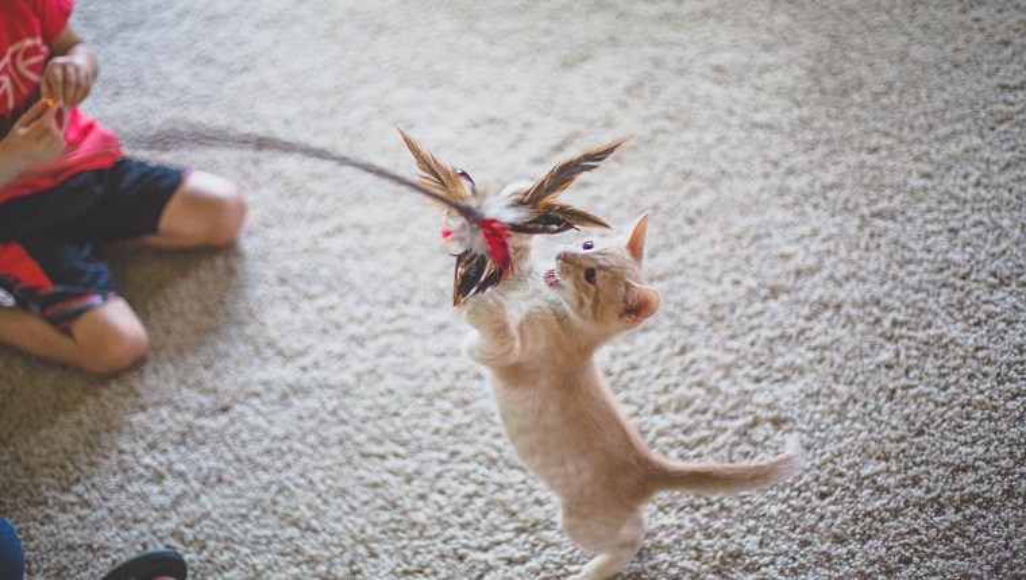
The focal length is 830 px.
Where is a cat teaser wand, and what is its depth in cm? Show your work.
Pixel: (447, 188)
Edge pixels: (131, 139), (605, 224)
Span in pixels = √((605 - 131)² + (224 - 139)²) = 482 px
Actual span ≈ 44.4 cm
Depth = focal length · actual span / span in pixels = 830 · 44.4 / 482 = 76.5 cm
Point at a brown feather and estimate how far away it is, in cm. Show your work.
Pixel: (569, 173)
Edge pixels: (524, 201), (629, 138)
Span in pixels = √((629 - 524)² + (201 - 138)²) = 122 px
Actual span ≈ 11.4 cm
Depth = focal length · actual span / span in pixels = 830 · 11.4 / 122 = 77.6 cm
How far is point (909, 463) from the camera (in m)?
1.095
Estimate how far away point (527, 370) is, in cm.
89.3
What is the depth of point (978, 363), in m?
1.156
